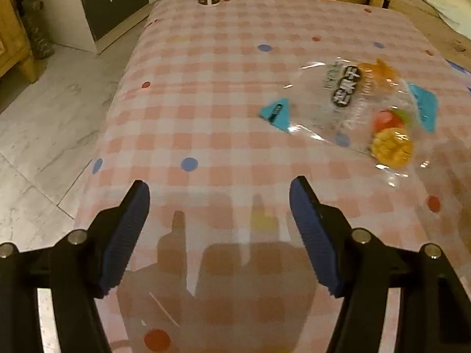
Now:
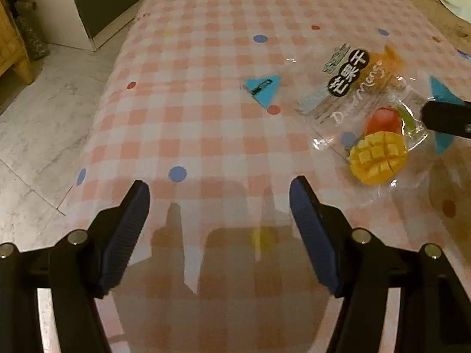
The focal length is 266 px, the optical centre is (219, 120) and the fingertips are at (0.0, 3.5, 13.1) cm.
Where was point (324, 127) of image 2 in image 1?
[321, 131]
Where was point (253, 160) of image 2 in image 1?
[256, 160]
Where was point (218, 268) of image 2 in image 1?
[219, 261]
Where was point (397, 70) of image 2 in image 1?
[388, 80]
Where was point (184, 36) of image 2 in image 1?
[194, 42]
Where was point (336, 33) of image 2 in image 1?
[334, 45]
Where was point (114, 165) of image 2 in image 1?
[128, 158]
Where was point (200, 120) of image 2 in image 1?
[208, 121]
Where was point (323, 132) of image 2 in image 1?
[320, 135]
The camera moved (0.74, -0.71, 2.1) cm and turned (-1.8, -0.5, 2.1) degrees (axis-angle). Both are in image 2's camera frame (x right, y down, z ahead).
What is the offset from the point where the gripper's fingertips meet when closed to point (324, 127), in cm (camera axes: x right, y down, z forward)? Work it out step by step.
Same point in image 1: (321, 131)
Lens distortion: small
Without the rotation = (321, 131) rotated by (1.8, 0.5, -2.1) degrees = (324, 119)
Disparity in y = 119 − 127 = -8 px, too small to triangulate
Estimated depth ≈ 18.3 cm
Right of the camera ≈ 7.6 cm
Down from the camera ≈ 0.6 cm
From the fingertips = (right, down, depth) − fingertips = (7.6, 0.6, 18.3) − (0.0, 3.5, 13.1) = (7.6, -2.9, 5.2) cm
Is that point where the fingertips would close? no
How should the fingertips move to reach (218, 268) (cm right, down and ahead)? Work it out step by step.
Same point in image 1: (219, 261)
Lens distortion: too large to triangulate
Estimated depth ≈ 12.7 cm
Right of the camera ≈ 0.0 cm
Down from the camera ≈ 8.0 cm
From the fingertips = (right, down, depth) − fingertips = (0.0, 8.0, 12.7) − (0.0, 3.5, 13.1) = (0.0, 4.5, -0.4) cm
Is that point where the fingertips would close? no
